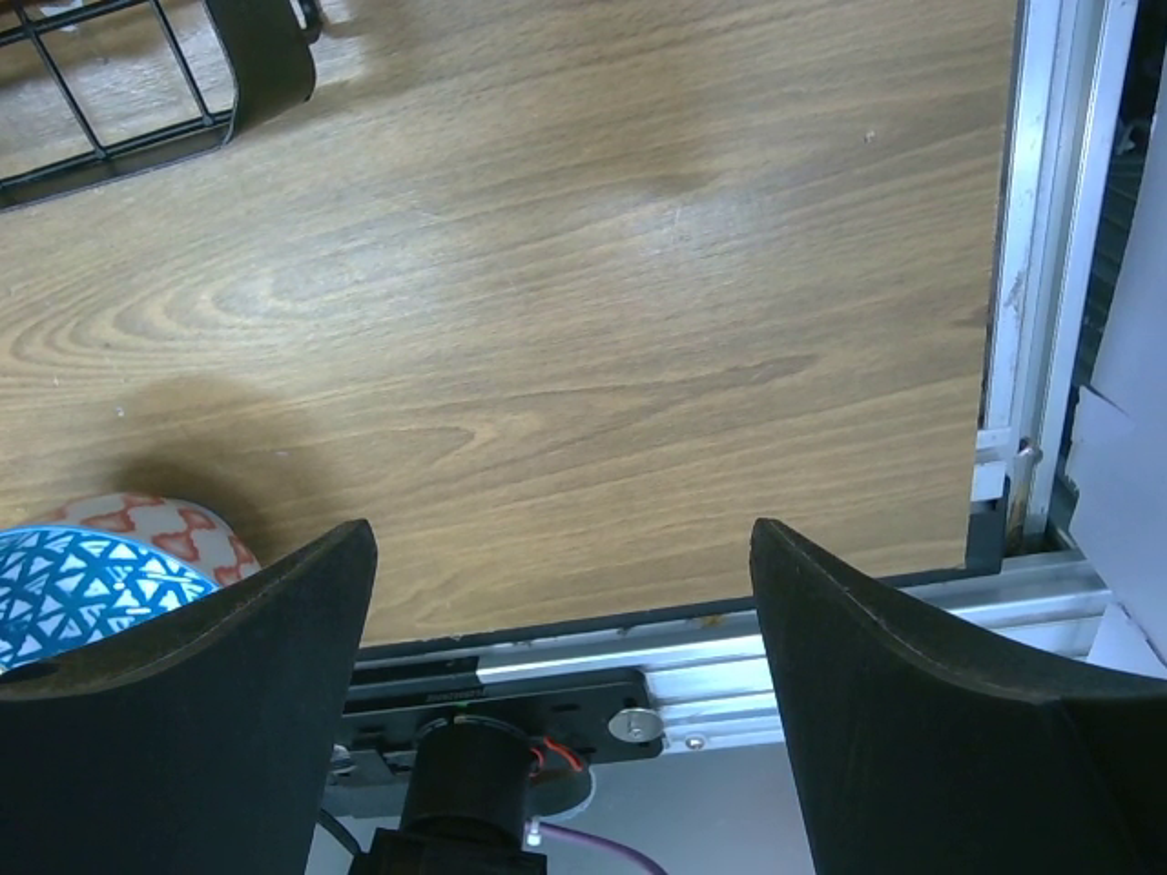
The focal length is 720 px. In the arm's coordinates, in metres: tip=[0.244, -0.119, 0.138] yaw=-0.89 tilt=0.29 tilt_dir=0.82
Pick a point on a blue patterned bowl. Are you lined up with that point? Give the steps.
Blue patterned bowl: at (75, 584)
Where the gripper would land: (583, 300)
Gap right in the image: about -0.195 m
Gap up in the image: about -0.096 m
Image right, in the arm's axes = (cos(yaw), sin(yaw)) = (cos(-0.89), sin(-0.89)) = (0.629, -0.777)
Image up, in the arm's axes = (-sin(yaw), cos(yaw)) = (0.777, 0.629)
Move = gap right * image right + gap up * image up = -0.195 * (0.629, -0.777) + (-0.096) * (0.777, 0.629) = (-0.197, 0.091) m
Target = tip + move = (0.244, -0.119) + (-0.197, 0.091) = (0.047, -0.028) m
Distance to move = sqrt((-0.197)^2 + 0.091^2) = 0.217 m
Lined up (within 0.02 m)? 0.217 >= 0.02, so no
